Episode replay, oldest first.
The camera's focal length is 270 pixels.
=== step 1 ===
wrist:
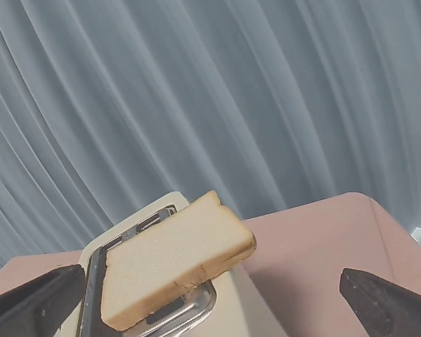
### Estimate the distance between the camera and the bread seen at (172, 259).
Its depth is about 15.8 centimeters.

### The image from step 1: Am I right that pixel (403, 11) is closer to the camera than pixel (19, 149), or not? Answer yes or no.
yes

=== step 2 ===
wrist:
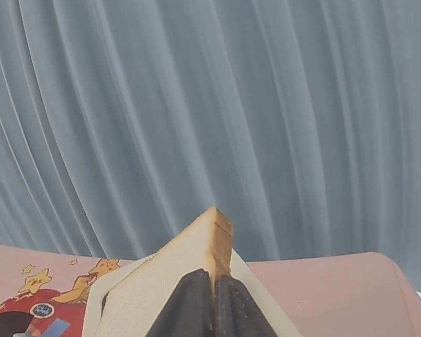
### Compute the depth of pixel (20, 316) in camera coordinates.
Somewhere near 35.1 centimeters.

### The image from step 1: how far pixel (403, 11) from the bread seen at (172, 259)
Best guess: 86.8 centimeters.

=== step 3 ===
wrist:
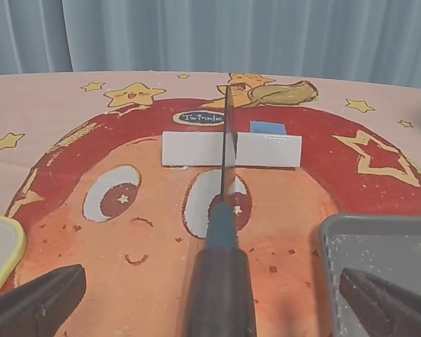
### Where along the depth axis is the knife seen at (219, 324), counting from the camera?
I'd say 7.3 centimeters.

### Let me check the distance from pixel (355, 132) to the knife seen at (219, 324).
roughly 27.1 centimeters

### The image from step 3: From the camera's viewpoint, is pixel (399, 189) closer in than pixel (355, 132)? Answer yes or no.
yes

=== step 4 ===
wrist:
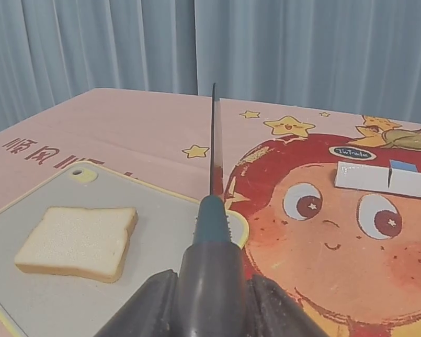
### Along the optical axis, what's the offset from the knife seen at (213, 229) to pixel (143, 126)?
Roughly 36.9 centimeters farther from the camera.

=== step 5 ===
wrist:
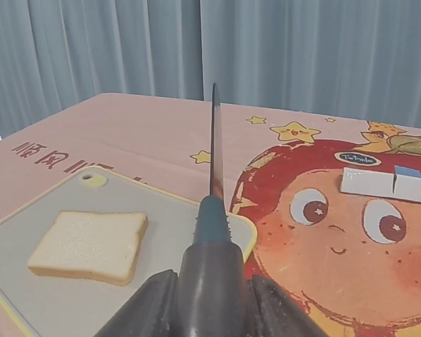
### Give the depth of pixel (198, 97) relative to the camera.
Around 114.1 centimeters.

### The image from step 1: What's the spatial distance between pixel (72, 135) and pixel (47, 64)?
My estimate is 33.6 centimeters.

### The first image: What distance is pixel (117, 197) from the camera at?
Maybe 125.9 centimeters.

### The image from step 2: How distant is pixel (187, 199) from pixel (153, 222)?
Close to 23.5 centimeters.

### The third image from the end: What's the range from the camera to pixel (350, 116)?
It's 30.6 centimeters away.

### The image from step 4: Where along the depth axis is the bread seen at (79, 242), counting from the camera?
Close to 22.0 centimeters.

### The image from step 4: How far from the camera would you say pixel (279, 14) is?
About 87.6 centimeters from the camera.

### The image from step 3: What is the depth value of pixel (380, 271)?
14.1 centimeters from the camera.

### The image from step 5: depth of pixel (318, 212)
27.2 centimeters, roughly.

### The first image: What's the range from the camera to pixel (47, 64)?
102.9 centimeters, roughly.

